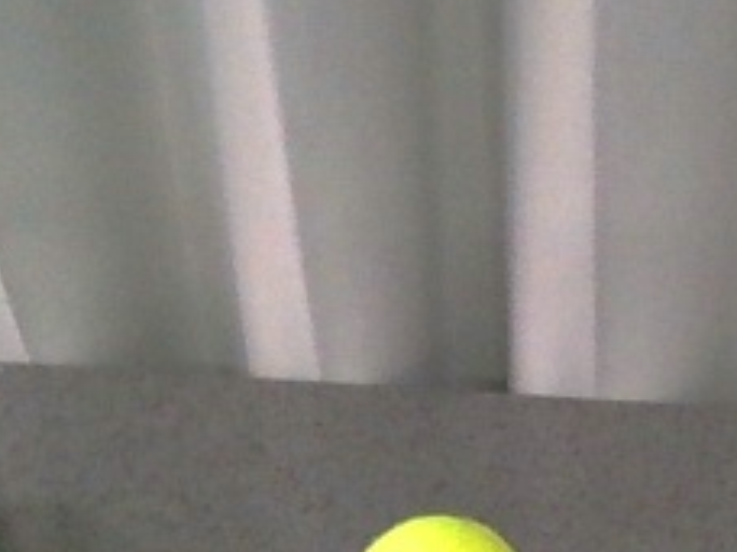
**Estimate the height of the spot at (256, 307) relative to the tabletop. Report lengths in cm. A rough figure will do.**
4

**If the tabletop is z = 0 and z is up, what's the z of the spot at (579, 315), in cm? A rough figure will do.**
5

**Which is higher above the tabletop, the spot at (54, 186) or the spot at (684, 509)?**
spot at (54, 186)

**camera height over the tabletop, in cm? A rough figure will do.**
34

